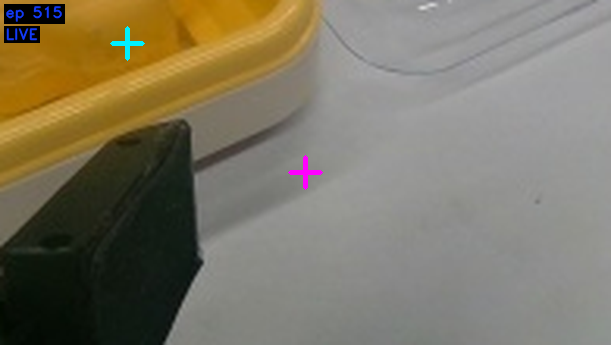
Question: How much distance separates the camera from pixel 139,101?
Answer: about 0.134 m

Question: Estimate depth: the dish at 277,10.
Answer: about 0.144 m

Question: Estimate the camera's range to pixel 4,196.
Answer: about 0.132 m

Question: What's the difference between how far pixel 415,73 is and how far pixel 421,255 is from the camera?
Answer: about 0.029 m

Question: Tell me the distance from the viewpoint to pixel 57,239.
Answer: about 0.070 m

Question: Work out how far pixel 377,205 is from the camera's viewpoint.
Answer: about 0.159 m

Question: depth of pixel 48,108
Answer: about 0.129 m

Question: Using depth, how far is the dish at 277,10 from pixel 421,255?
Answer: about 0.062 m

